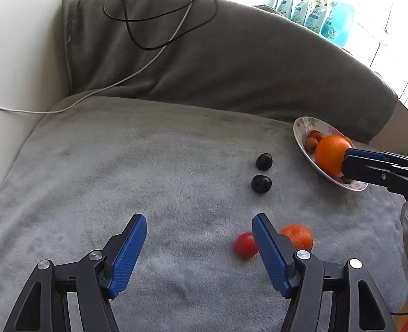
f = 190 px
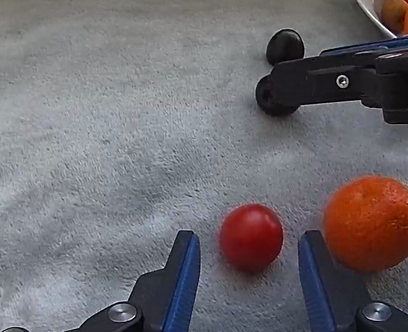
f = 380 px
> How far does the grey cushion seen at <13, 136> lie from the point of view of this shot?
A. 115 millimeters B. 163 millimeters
B
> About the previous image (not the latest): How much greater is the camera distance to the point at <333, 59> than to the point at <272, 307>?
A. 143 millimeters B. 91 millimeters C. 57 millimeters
A
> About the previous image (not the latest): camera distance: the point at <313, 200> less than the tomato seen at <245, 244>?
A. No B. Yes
A
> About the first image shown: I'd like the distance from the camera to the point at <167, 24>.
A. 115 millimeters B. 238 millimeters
B
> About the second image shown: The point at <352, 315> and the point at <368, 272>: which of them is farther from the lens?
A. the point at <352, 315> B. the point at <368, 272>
B
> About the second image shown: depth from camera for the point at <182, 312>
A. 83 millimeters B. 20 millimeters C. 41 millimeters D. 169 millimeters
A
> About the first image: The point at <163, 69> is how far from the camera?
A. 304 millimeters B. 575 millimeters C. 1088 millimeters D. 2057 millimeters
A
